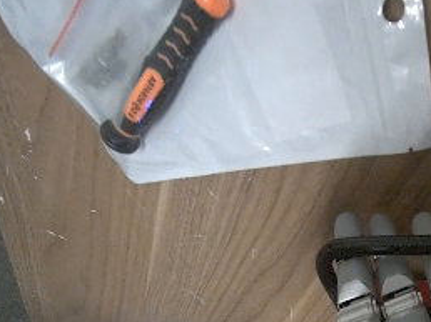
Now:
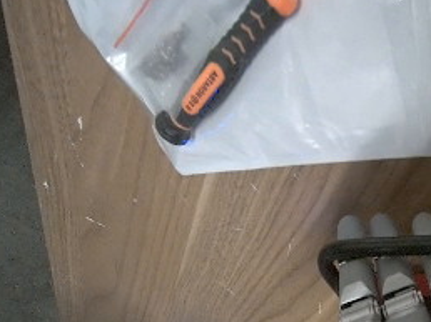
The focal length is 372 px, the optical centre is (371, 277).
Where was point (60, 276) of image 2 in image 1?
[28, 291]
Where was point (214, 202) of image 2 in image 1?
[173, 210]
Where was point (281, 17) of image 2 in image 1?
[214, 19]
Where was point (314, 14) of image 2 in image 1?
[249, 14]
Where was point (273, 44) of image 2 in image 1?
[211, 46]
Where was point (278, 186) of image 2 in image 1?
[234, 190]
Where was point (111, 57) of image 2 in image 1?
[47, 66]
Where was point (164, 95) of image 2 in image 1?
[107, 104]
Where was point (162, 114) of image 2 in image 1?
[107, 122]
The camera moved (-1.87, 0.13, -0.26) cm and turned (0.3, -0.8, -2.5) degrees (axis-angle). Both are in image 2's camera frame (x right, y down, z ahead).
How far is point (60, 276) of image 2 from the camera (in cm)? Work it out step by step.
Match in image 1: (28, 291)
Lens distortion: small
Corrected for the turn = (28, 291) rotated by (-0.3, 0.8, 2.5) degrees = (37, 278)
Parallax in x = 37 - 60 = -23 px
Pixels from centre = 37 - 371 = -334 px
Depth = (focal length * move right - pixels from centre * move ahead) / parallax = (372 * (-1.87) - (-334) * (-0.26)) / (-23) = (-695.64 - 86.84) / (-23) = -782.48 / (-23) = 34.0 cm
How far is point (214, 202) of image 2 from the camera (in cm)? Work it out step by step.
Match in image 1: (173, 210)
Lens distortion: small, but non-square pixels can throw off triangulation
Estimated depth ~ 23.5 cm
